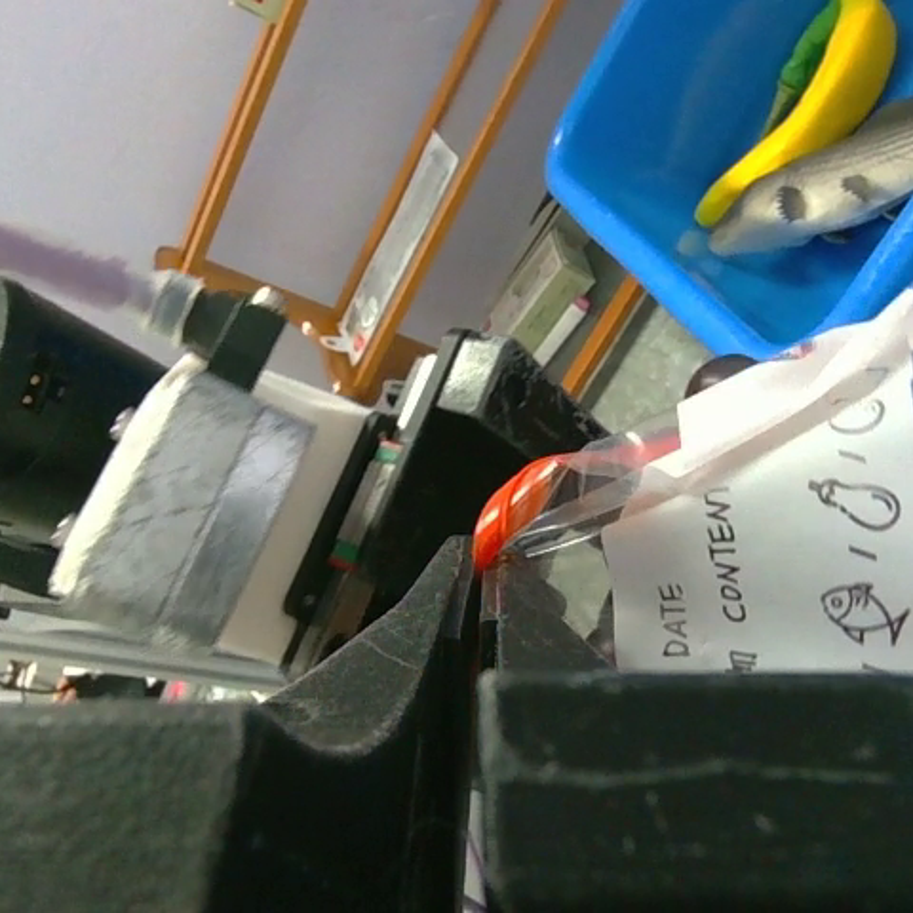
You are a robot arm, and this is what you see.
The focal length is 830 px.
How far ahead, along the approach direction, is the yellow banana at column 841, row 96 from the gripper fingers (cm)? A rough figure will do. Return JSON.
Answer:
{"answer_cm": 36}
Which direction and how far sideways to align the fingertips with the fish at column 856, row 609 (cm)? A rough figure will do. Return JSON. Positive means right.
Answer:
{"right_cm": 6}
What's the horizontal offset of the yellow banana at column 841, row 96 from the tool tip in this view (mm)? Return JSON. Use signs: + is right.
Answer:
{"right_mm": 184}
